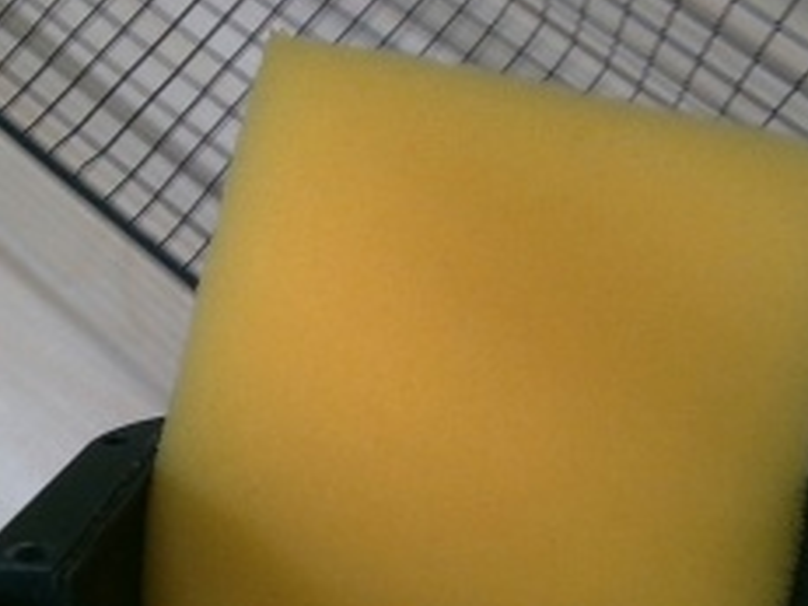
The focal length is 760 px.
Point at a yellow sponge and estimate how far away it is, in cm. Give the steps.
Position in the image: (484, 460)
Edges: (170, 421), (793, 548)
Size in the image = sqrt((793 - 170)^2 + (548 - 421)^2) = 636 px
True size: about 6.6 cm
Distance = focal length * true size / size in the image = 760 * 6.6 / 636 = 7.9 cm
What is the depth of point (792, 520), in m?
0.08
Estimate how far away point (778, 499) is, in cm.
7.7
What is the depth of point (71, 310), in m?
0.25
